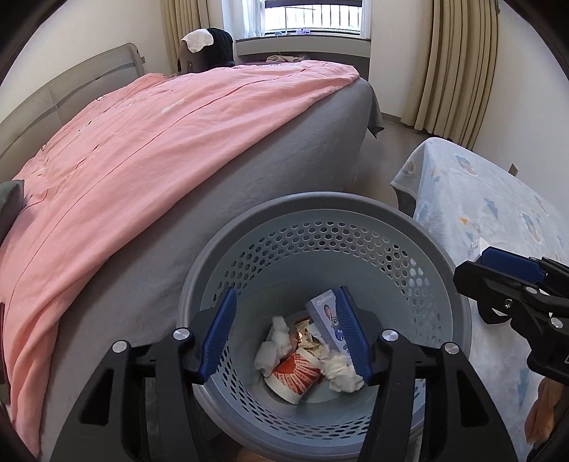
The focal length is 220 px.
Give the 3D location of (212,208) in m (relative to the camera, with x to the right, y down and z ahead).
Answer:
(-0.082, -0.038, 0.232)

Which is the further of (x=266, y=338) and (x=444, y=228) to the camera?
(x=266, y=338)

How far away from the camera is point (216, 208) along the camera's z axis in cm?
23.4

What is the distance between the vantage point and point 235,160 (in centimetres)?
27.1

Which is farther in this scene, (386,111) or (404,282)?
(386,111)

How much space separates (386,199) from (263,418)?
104.2 cm

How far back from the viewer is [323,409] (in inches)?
9.63

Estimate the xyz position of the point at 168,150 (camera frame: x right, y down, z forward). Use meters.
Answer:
(-0.147, -0.115, 0.228)

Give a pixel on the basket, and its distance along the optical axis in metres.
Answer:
(320,227), 0.271 metres

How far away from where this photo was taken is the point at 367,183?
40.98 inches

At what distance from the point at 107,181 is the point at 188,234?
12.9 centimetres

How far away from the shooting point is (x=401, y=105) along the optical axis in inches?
57.15

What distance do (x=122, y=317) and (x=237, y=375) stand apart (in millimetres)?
131

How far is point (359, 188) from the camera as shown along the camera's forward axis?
40.03 inches

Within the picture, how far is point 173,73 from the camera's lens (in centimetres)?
170.5

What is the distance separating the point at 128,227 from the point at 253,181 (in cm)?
16.0

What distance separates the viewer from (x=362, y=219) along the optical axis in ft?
0.808
